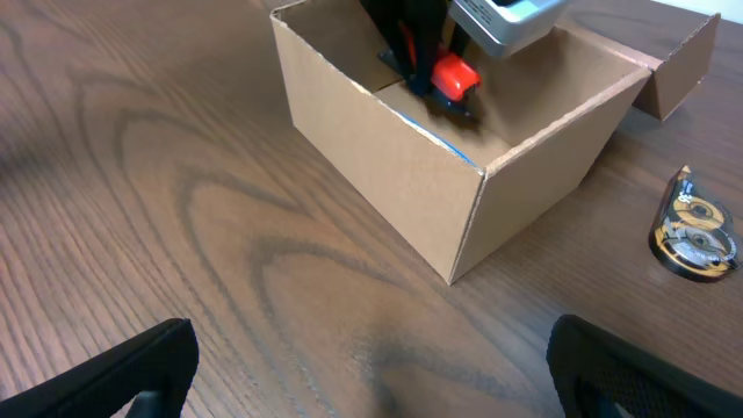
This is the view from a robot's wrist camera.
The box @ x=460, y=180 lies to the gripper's right.
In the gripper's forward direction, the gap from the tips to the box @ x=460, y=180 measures 90 mm.
